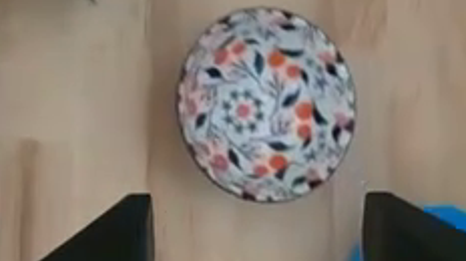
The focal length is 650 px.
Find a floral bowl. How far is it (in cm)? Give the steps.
Position in the image: (264, 107)
Opposite edges: (267, 9), (267, 201)
Apparent size = 201 − 9 = 192 px
True size ≈ 12.2 cm
Depth = focal length × true size ÷ apparent size = 650 × 12.2 ÷ 192 = 41.3 cm
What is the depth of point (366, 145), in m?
0.487
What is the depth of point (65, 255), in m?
0.081
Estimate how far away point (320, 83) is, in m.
0.439
